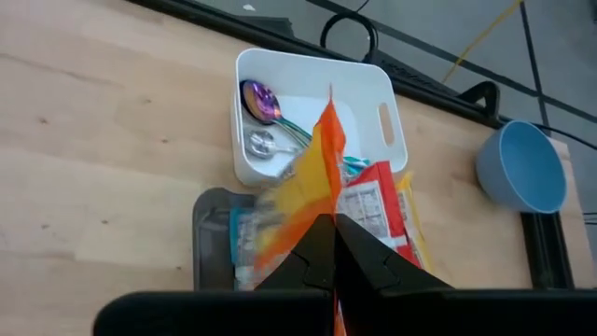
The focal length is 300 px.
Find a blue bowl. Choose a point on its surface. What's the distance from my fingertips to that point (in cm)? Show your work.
Where the fingertips would meet: at (328, 223), depth ≈ 11.0 cm
Blue bowl: at (520, 176), depth ≈ 51.6 cm
Forward = object depth − fingertip depth = 51.6 − 11.0 = 40.6 cm
Right of the fingertips ≈ 36.9 cm
Down from the fingertips ≈ -0.9 cm
Straight-line distance = √(forward² + right² + down²) = √(40.6² + 36.9² + (-0.9)²) = 54.9 cm
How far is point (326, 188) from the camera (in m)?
0.11
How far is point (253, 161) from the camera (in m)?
0.36
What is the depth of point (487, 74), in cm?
215.8
